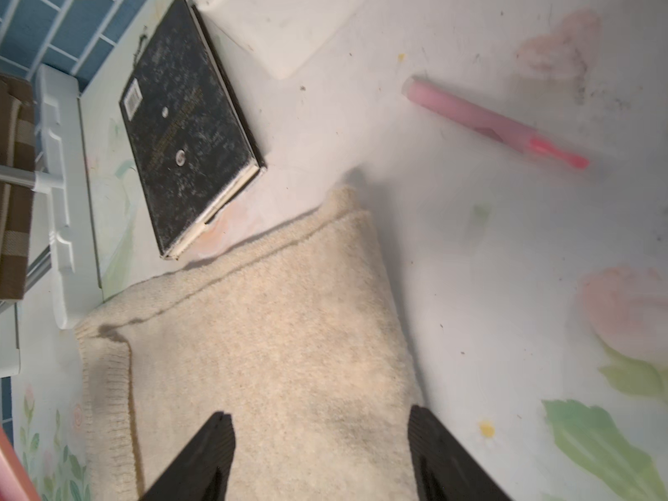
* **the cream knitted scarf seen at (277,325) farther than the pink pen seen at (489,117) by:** 4 centimeters
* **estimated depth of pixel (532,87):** 17 centimeters
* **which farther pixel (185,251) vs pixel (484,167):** Pixel (185,251)
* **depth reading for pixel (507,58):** 17 centimeters
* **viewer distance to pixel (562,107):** 16 centimeters
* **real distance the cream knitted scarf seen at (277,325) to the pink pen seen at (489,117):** 19 centimeters
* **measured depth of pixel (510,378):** 16 centimeters
